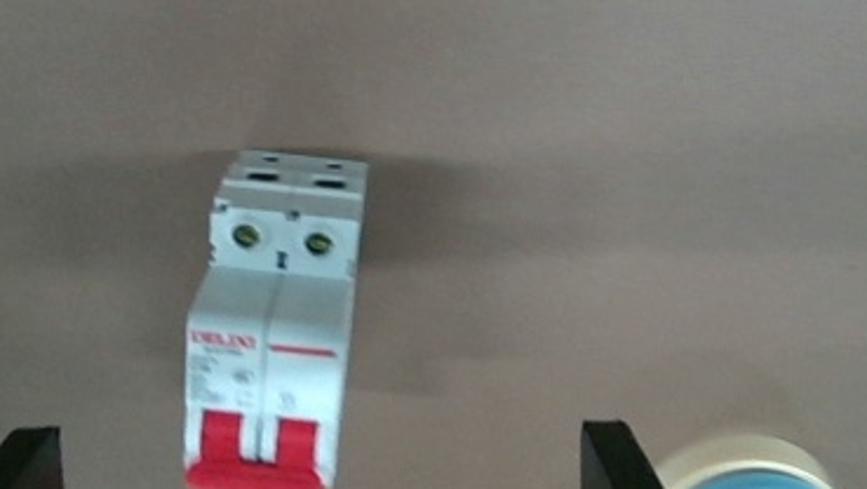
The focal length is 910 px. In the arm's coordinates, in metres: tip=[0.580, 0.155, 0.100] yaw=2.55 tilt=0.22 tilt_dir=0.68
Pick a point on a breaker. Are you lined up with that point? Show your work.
Breaker: at (273, 309)
Going straight down, the gripper lands at: (351, 272)
Offset right in the image ≈ -0.017 m
Offset up in the image ≈ -0.003 m
Image right, in the arm's axes = (cos(yaw), sin(yaw)) = (cos(2.55), sin(2.55)) = (-0.830, 0.558)
Image up, in the arm's axes = (-sin(yaw), cos(yaw)) = (-0.558, -0.830)
Move = offset right × image right + offset up × image up = -0.017 × (-0.830, 0.558) + (-0.003) × (-0.558, -0.830) = (0.016, -0.007) m
New position = tip + move = (0.580, 0.155) + (0.016, -0.007) = (0.596, 0.148) m
Length of the move = √(0.016² + (-0.007)²) = 0.017 m
Lined up (within 0.02 m)? 0.017 < 0.02, so yes
